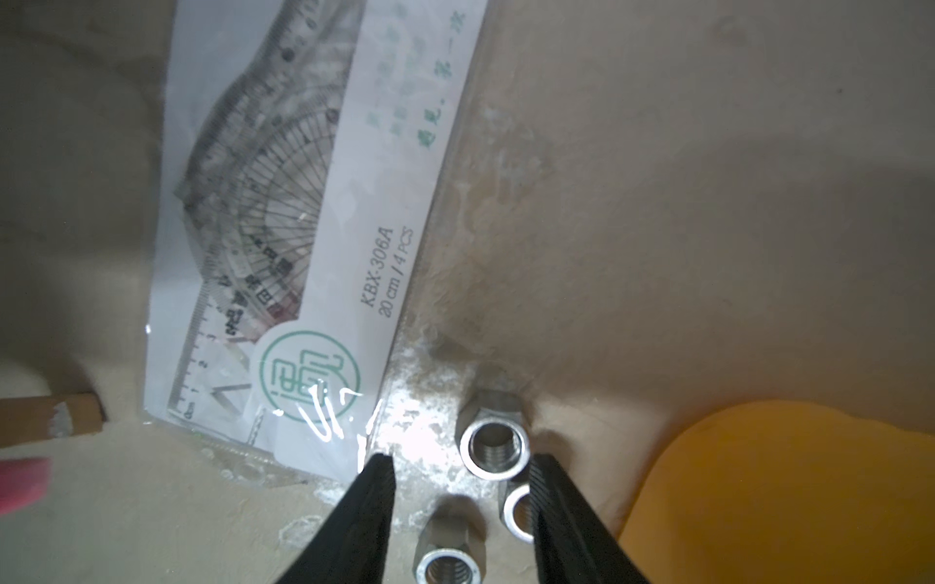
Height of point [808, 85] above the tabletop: 0 cm
